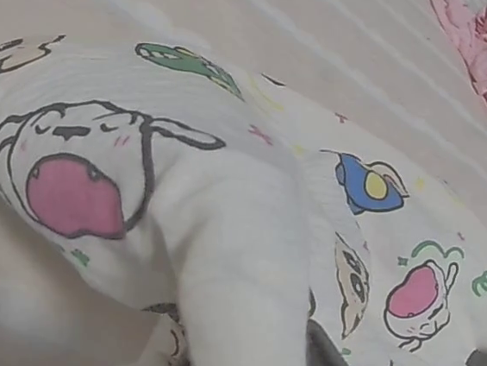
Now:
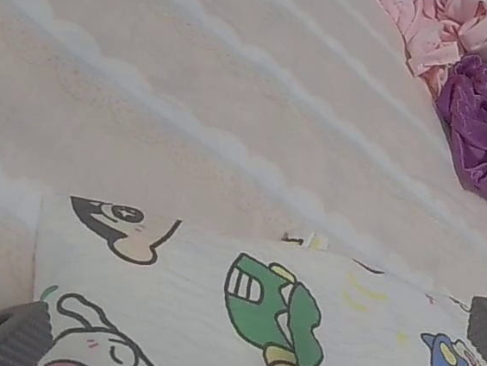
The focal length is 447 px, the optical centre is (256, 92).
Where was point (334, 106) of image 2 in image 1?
[456, 145]
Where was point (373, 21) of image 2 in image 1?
[449, 55]
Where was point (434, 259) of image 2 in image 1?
out of view
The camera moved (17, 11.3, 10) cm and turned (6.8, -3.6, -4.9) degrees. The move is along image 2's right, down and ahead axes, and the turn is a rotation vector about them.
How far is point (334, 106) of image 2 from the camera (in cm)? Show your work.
Same point in image 1: (456, 145)
Lens distortion: too large to triangulate
Estimated depth ≈ 30.9 cm
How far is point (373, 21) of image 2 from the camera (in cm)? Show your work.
Same point in image 1: (449, 55)
Lens distortion: too large to triangulate
Estimated depth ≈ 44.5 cm
